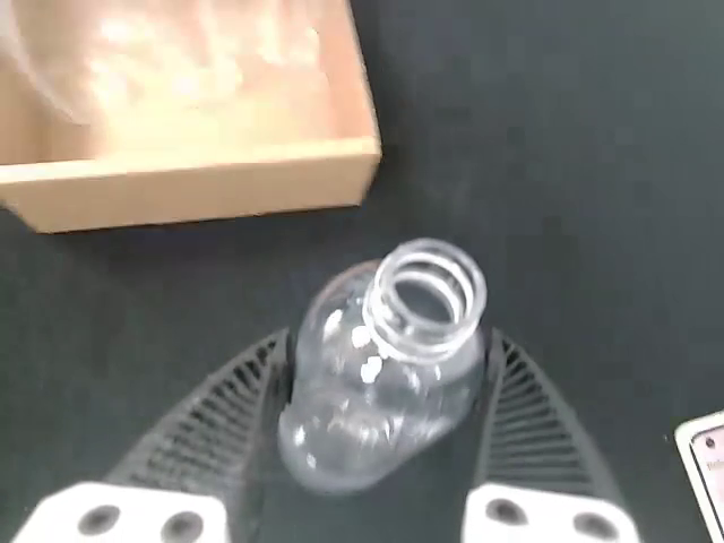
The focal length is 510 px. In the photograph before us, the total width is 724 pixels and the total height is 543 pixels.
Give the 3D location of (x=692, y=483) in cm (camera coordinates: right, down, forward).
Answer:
(16.4, 10.6, 24.9)

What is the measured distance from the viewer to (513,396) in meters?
0.109

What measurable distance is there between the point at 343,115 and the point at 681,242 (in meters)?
0.199

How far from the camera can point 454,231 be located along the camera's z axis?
0.268 m

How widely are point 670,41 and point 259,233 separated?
28.5cm

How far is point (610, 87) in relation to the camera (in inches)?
12.10

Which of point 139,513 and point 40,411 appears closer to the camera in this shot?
point 139,513

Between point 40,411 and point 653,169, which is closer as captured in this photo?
point 40,411

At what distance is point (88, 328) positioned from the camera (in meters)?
0.228

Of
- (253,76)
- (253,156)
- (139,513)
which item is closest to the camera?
(139,513)

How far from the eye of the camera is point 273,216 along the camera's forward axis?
25.7 centimetres

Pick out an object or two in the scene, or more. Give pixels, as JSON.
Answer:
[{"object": "uncapped bottle", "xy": [379, 386]}]

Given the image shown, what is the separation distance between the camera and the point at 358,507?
0.747 feet

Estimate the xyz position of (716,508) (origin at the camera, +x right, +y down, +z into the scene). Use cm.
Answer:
(17.4, 11.7, 24.5)

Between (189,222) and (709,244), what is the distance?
0.923 ft

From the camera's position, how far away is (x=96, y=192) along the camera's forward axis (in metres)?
0.209

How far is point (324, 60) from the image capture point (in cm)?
27.4

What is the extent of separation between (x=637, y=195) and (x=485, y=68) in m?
0.112
